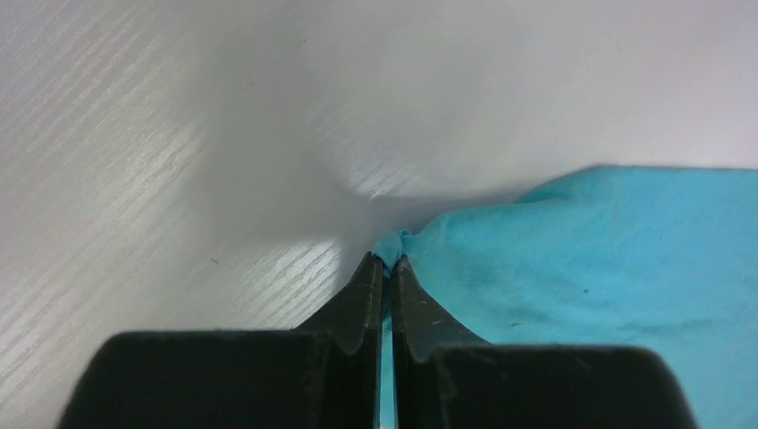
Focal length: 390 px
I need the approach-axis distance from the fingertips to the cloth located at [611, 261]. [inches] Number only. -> 1.4
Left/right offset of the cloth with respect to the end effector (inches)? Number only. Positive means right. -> 4.9
